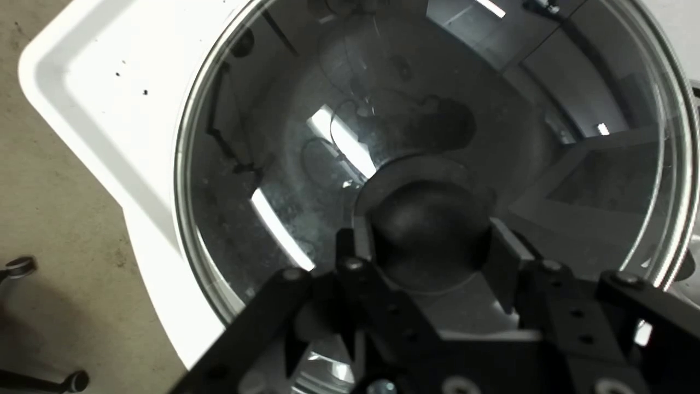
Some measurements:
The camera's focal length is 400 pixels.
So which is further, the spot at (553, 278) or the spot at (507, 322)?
the spot at (507, 322)

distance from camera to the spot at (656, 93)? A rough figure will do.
0.20 meters

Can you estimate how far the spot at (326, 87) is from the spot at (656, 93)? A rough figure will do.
0.16 meters

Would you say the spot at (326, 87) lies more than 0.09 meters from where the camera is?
yep

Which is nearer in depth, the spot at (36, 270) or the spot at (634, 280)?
the spot at (634, 280)

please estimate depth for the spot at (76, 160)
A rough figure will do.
1.18 meters

